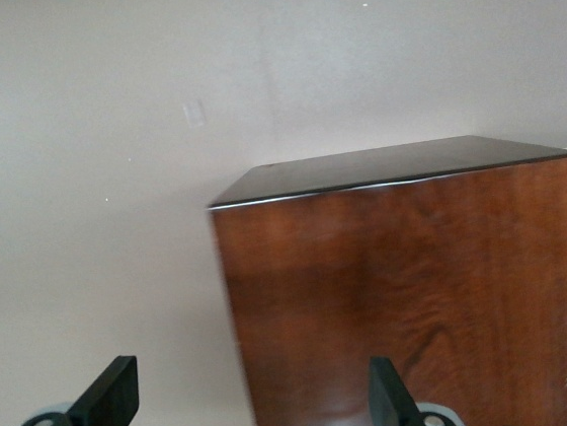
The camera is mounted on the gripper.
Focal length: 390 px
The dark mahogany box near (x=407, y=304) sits 291 millimetres from the camera.
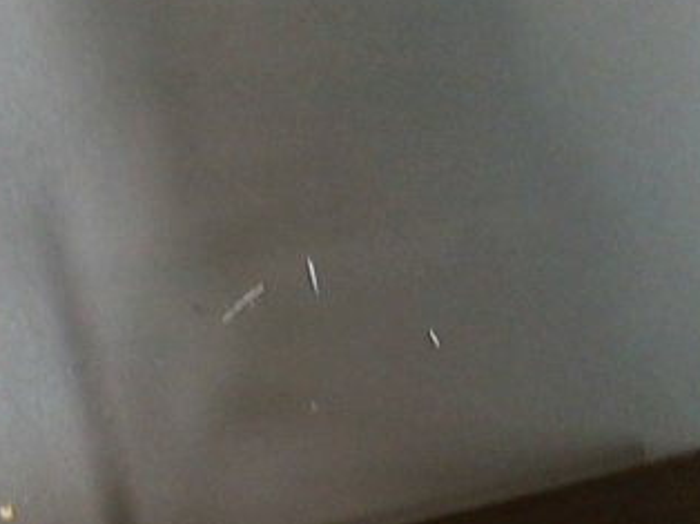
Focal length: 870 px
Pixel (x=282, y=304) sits 276 millimetres from the camera.
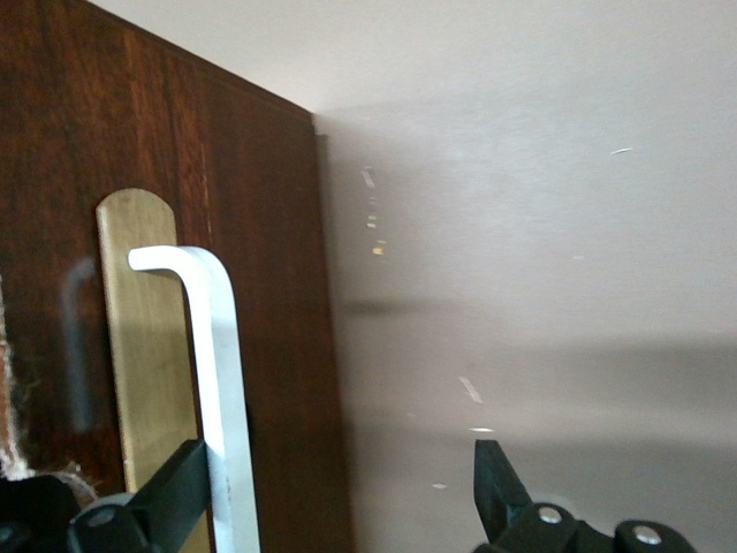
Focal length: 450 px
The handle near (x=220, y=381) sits 139 millimetres from the camera.
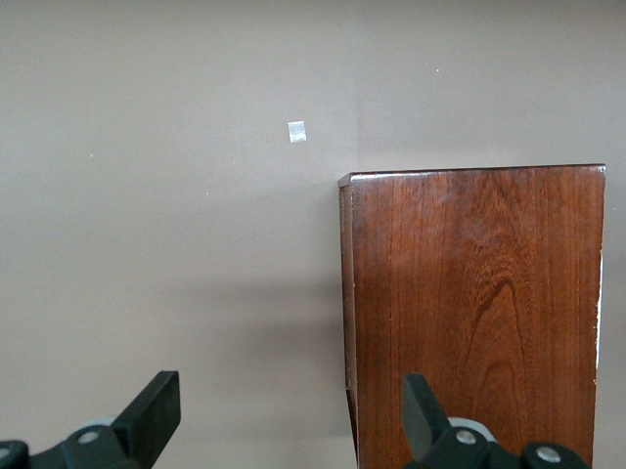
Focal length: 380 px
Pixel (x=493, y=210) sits 379 millimetres from the camera.
